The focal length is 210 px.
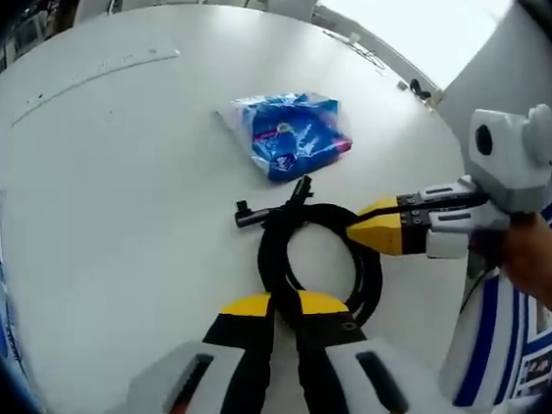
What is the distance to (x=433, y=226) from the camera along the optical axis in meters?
0.11

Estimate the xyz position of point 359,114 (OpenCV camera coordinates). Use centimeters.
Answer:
(14.7, -16.3, 31.7)

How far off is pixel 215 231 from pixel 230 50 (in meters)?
0.33

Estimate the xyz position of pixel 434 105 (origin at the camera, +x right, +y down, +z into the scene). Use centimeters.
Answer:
(101.9, -65.4, 92.0)

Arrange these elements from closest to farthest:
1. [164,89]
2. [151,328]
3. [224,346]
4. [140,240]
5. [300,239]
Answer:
[224,346], [151,328], [140,240], [300,239], [164,89]

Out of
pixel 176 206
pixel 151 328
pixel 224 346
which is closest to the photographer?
pixel 224 346

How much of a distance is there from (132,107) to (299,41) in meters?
0.54

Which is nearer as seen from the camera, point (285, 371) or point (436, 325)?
point (285, 371)

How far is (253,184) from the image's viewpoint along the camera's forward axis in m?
0.16

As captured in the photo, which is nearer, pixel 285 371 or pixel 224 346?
pixel 224 346

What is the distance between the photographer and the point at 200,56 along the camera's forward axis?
24.0cm

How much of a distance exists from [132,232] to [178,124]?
0.11 meters

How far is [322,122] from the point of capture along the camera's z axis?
0.714 ft

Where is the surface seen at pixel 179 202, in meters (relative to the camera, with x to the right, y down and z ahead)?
(-0.068, -0.003, 0.134)

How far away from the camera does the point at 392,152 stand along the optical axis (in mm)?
296

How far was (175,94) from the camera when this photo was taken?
7.15 inches

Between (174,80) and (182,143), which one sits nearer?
(182,143)

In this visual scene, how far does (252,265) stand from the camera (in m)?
0.13

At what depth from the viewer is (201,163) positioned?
0.511 ft

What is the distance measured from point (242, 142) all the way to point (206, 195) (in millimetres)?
59

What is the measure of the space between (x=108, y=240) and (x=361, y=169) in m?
0.26

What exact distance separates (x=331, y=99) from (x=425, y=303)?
265mm

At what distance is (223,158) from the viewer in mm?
165
